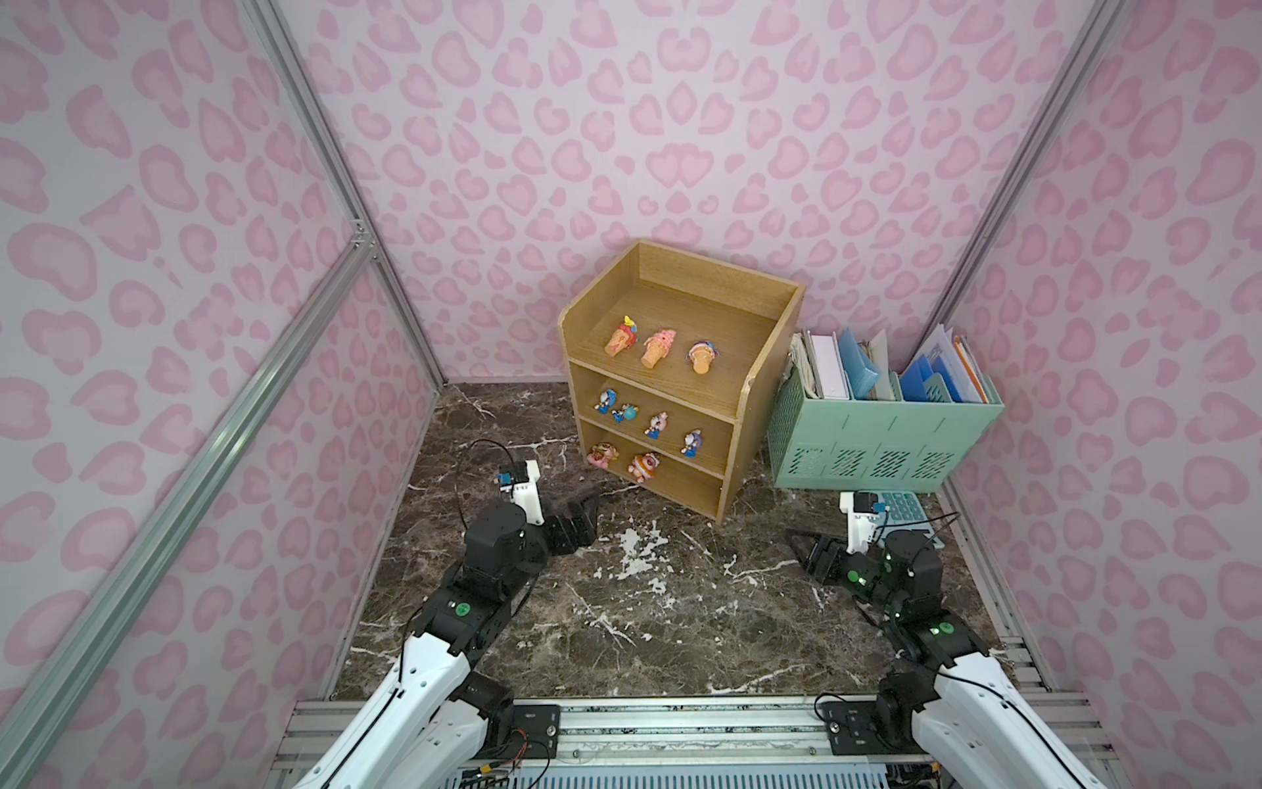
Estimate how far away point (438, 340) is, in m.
1.188
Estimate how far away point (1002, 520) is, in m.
0.966
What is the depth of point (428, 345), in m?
1.181
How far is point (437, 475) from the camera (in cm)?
106.6
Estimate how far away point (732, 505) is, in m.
1.007
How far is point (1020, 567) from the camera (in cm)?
92.8
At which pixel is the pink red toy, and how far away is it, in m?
(643, 467), 0.999 m
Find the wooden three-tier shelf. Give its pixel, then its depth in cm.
(672, 352), 80.8 cm
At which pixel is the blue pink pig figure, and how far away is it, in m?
(658, 421), 0.892 m
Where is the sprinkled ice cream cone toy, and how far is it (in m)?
(626, 334), 0.813 m
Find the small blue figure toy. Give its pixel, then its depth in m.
(608, 397), 0.932 m
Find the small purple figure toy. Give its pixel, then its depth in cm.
(693, 439), 86.6 cm
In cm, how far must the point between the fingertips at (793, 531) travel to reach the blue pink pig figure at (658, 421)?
29.6
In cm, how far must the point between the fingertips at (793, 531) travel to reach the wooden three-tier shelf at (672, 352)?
35.5
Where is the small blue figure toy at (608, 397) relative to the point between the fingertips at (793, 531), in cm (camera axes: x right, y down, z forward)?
-31.4, -22.6, 12.3
